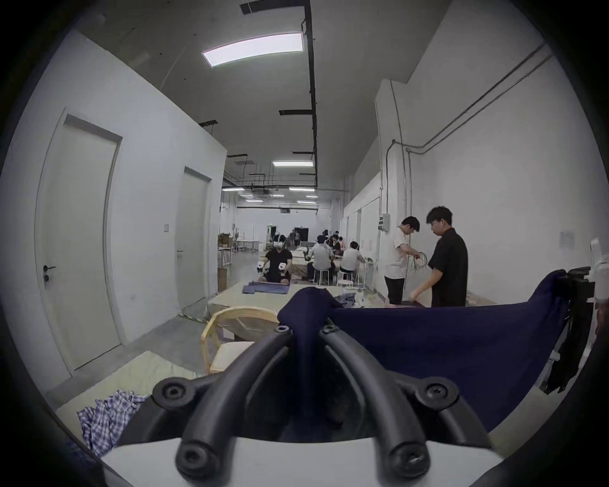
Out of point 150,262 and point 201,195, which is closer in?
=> That would be point 150,262.
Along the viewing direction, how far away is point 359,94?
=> Estimated at 3.60 metres.
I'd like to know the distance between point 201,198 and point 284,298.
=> Approximately 2.28 metres.
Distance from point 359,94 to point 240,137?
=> Estimated: 4.55 metres.
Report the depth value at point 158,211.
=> 1.82 metres.
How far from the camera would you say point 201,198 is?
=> 2.85 metres, roughly.
